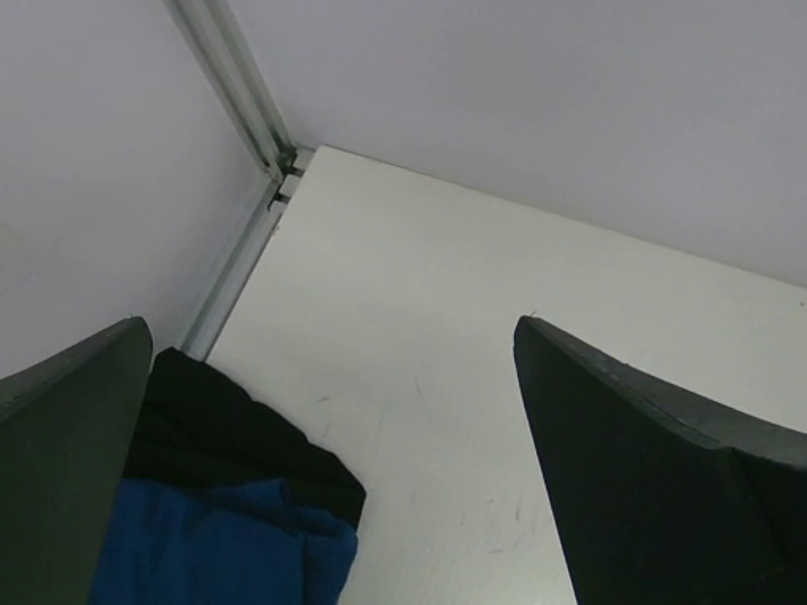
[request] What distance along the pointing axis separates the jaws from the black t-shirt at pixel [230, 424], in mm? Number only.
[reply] 120
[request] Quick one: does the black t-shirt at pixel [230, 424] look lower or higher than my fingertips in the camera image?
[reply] lower
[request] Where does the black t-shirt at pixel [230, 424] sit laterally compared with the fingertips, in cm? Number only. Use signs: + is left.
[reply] 7.9
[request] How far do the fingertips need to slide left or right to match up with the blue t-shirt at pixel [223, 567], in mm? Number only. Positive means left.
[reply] 65
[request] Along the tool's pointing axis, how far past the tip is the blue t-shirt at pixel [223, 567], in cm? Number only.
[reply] 1.0
